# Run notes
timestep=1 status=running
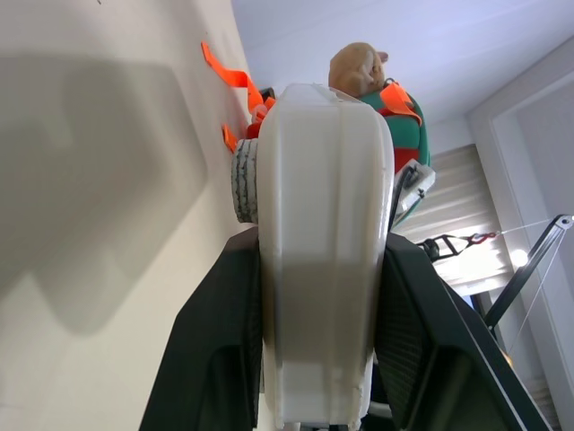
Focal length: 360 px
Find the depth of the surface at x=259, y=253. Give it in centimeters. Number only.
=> 7.6
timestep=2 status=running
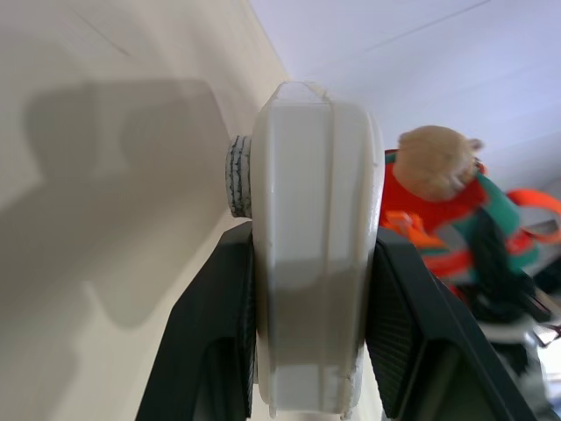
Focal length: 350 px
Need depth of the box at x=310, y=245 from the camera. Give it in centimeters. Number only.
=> 7.1
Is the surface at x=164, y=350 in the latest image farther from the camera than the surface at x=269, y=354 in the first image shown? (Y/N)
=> N
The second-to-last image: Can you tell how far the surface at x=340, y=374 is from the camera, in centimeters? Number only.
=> 8.3
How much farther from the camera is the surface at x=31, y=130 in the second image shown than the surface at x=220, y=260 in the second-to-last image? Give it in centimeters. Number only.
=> 2.6
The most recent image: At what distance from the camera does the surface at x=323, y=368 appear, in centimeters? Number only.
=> 8.4
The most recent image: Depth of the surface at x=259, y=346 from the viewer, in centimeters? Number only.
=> 8.4
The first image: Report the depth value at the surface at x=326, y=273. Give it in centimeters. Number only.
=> 7.2
